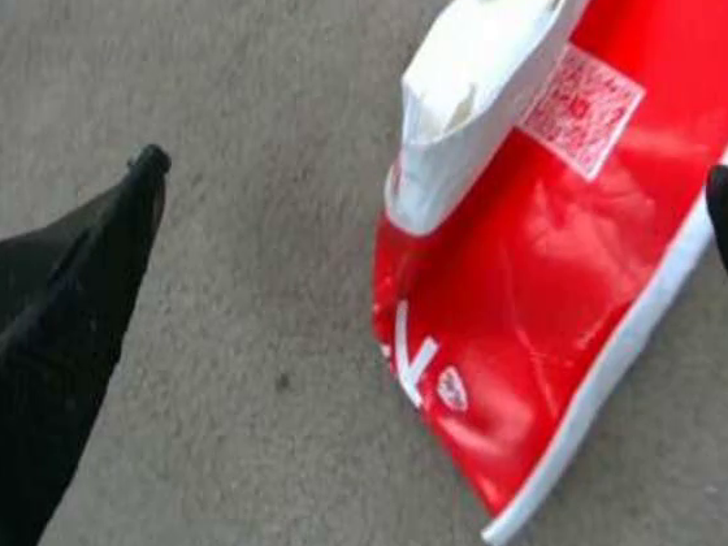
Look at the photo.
Along the camera's viewing axis, the carton at x=573, y=248 is 15.0 centimetres out.
Pixel x=122, y=226 has a depth from the camera of 10.9 centimetres.
Of the two, pixel x=596, y=216 and pixel x=73, y=341, the farther is pixel x=596, y=216.
In camera coordinates, pixel x=76, y=369 has a depth of 9.6 centimetres.
Comparing how far pixel x=593, y=352 and pixel x=265, y=22 are from the camera, the nearer is pixel x=593, y=352.
The 3D distance between pixel x=593, y=352 and the carton at x=573, y=248 comes to 1.9 centimetres.
Seen from the camera, pixel x=528, y=326 lies at a depth of 15.3 centimetres.
Pixel x=73, y=341 and pixel x=596, y=216 are 11.3 centimetres apart.
